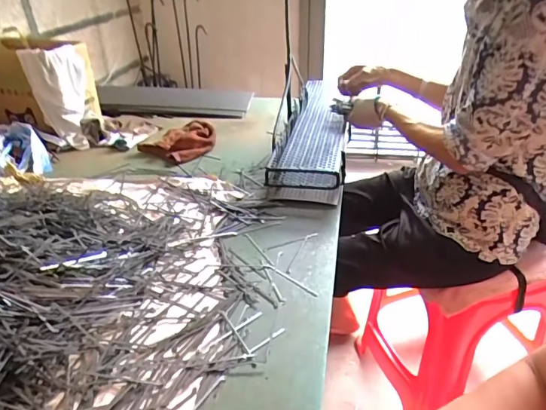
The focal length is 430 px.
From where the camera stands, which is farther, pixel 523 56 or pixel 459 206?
pixel 459 206

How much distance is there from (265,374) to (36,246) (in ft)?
1.376

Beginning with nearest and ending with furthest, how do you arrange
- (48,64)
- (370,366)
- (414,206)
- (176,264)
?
(176,264)
(414,206)
(48,64)
(370,366)

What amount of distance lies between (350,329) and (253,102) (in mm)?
834

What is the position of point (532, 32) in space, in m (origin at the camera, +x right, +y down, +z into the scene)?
(0.393, -0.262, 0.658)

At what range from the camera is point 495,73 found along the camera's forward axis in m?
0.700

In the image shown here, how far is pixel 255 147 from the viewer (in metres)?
1.357

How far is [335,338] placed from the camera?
1377mm

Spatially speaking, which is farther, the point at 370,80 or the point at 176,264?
the point at 370,80

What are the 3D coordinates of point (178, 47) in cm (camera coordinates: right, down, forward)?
(-44.5, -74.6, 204.8)

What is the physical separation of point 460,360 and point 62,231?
2.924 ft

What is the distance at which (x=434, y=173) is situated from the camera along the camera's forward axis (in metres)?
0.936

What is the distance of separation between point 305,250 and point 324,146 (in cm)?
29.1

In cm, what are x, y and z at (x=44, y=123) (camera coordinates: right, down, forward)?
(-65.7, -23.3, 124.6)

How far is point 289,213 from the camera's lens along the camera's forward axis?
882mm

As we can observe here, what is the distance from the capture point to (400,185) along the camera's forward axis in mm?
1073

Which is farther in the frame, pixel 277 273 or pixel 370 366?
pixel 370 366

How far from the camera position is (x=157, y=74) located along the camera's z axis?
7.342 ft

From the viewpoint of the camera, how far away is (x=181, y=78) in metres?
2.201

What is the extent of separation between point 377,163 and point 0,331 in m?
2.366

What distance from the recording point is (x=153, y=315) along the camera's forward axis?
0.645m

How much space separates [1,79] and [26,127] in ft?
0.647

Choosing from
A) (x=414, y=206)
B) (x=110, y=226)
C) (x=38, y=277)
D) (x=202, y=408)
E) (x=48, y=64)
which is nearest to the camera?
(x=202, y=408)
